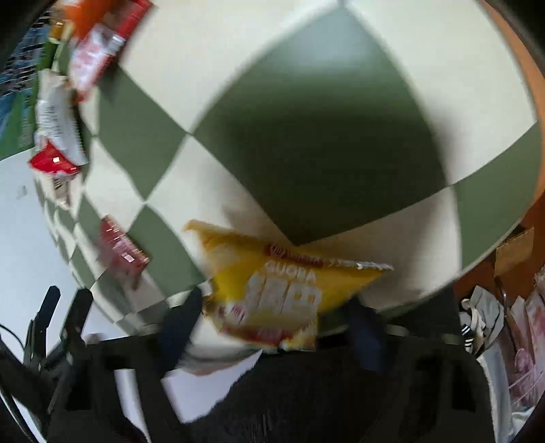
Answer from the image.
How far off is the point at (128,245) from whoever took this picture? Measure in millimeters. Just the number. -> 183
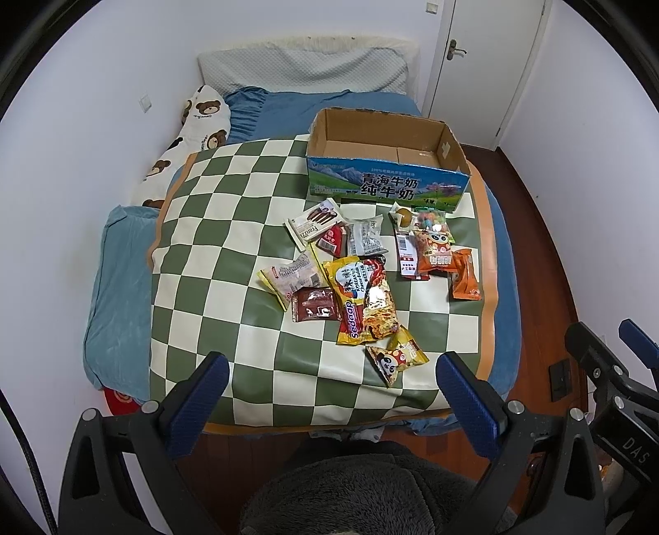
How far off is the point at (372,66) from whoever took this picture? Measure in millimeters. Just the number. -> 1207
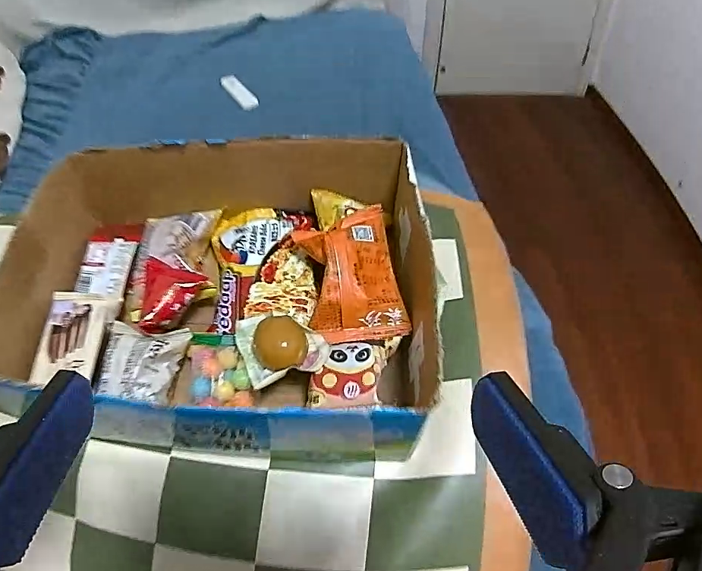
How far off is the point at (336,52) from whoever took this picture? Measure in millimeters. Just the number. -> 1228
